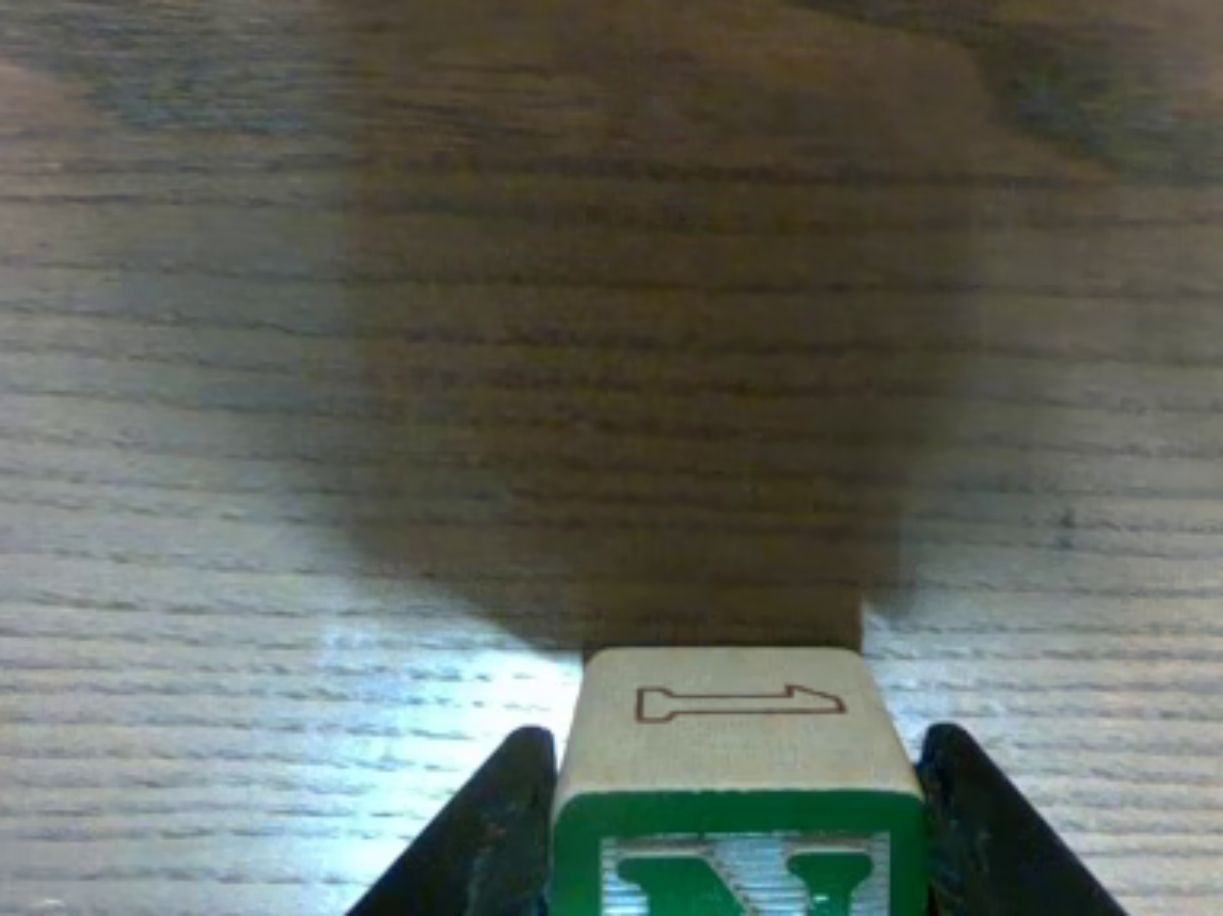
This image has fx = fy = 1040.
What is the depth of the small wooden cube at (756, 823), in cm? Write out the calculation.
Actual size ~ 2.7 cm
Edges: (555, 823), (923, 823)
Size in the image = 923 - 555 = 368 px
Depth = focal length * actual size / size in the image = 1040 * 2.7 / 368 = 7.6 cm
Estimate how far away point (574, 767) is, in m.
0.081
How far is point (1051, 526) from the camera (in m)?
0.108
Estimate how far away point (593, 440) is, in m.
0.102
